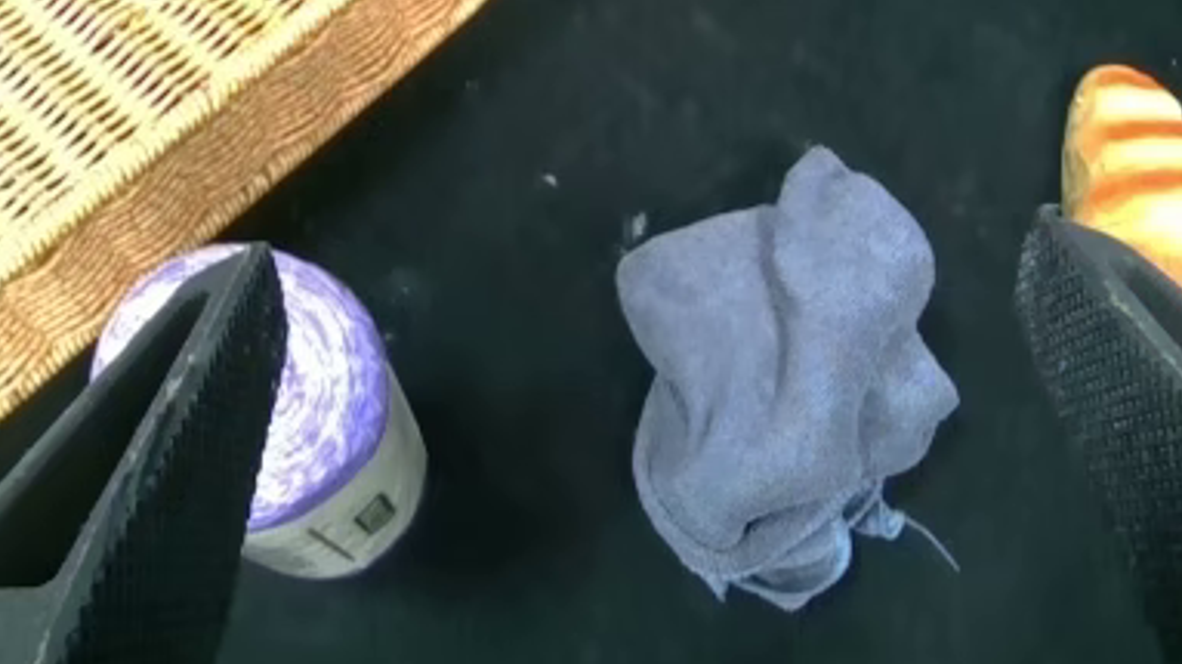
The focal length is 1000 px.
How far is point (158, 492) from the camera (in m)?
0.086
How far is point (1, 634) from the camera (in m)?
0.069
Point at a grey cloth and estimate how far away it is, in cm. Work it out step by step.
Location: (769, 298)
Edges: (700, 223), (876, 535)
Span in the image = sqrt((876 - 700)^2 + (535 - 223)^2) = 358 px
Actual span ≈ 11.4 cm
Distance from the camera = focal length * actual span / span in the image = 1000 * 11.4 / 358 = 31.8 cm
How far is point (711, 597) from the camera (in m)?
0.305
